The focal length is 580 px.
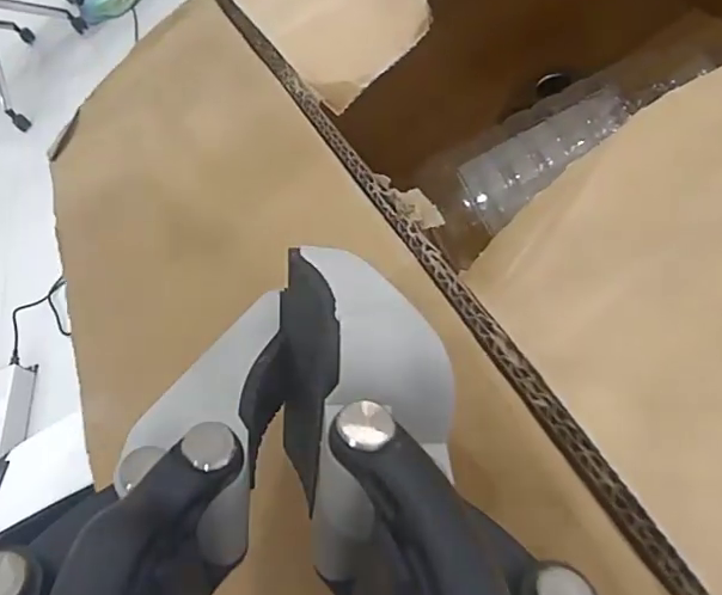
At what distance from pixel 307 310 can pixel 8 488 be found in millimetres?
842

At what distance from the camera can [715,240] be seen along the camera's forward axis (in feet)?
0.44

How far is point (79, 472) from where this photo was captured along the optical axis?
0.71m

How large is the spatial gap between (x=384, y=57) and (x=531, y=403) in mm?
123

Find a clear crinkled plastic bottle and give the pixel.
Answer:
(544, 153)

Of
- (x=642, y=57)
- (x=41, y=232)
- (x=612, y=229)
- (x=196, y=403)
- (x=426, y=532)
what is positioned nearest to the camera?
(x=426, y=532)

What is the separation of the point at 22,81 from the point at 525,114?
2.24 meters

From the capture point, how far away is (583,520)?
0.12 metres

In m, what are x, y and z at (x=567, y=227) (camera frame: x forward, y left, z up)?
(0.152, -0.051, 0.017)

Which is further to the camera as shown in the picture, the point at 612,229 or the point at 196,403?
the point at 612,229

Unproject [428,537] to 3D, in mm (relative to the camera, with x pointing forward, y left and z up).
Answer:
(73, -8, -30)

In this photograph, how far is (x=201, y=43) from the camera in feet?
0.76

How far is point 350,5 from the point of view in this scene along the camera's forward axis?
205 millimetres

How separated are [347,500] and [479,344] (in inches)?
2.48

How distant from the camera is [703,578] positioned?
0.11 m

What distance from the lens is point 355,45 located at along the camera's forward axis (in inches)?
7.69

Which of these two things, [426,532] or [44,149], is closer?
[426,532]

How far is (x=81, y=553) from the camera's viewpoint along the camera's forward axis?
2.58 inches
